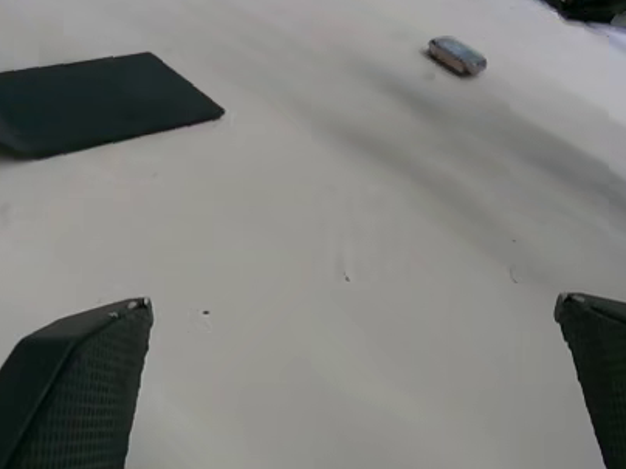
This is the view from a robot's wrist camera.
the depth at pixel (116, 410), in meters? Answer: Approximately 0.086 m.
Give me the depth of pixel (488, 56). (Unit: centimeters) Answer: Maybe 49.8 cm.
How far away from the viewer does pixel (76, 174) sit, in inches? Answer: About 8.6 in.
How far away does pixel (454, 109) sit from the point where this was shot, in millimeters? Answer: It's roughly 391 mm from the lens.
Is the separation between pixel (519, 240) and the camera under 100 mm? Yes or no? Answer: No
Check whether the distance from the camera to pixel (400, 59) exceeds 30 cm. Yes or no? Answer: Yes
